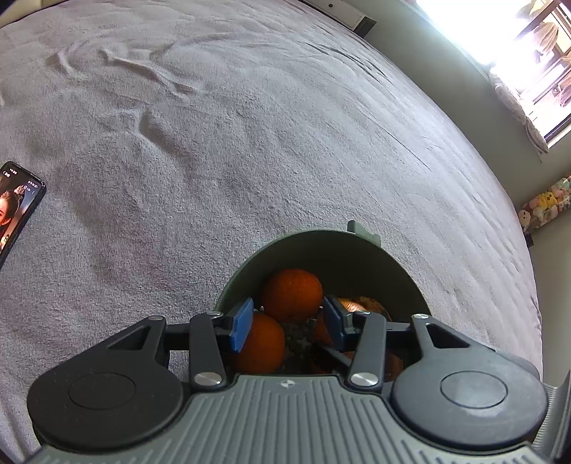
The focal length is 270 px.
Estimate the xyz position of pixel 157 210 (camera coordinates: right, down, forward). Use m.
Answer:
(-0.113, -0.025, 0.212)

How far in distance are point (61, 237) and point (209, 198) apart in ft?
0.471

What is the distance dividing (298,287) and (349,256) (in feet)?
0.170

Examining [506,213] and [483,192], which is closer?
[483,192]

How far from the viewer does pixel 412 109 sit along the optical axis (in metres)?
0.771

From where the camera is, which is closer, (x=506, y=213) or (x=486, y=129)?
(x=506, y=213)

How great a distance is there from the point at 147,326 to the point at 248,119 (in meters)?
0.306

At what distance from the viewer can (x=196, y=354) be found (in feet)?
0.239

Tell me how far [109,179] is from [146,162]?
0.041 metres

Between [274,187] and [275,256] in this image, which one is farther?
[274,187]

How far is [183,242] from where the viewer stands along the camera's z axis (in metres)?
0.212

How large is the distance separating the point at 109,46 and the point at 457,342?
0.522 m

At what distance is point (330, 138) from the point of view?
1.295ft

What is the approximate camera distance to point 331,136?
0.399 metres

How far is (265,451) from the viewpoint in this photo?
1.55 inches

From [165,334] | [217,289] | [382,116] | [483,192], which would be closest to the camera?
[165,334]

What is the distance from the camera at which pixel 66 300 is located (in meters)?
0.144

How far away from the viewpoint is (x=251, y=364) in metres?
0.161

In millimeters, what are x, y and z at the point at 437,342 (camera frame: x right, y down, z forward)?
(54, 37, 79)

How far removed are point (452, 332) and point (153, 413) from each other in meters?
0.094

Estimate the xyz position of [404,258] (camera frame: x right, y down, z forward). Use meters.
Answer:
(0.164, 0.028, 0.345)

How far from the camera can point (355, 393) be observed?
5.8 cm

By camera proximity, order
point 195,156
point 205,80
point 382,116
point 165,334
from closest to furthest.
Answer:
point 165,334
point 195,156
point 205,80
point 382,116
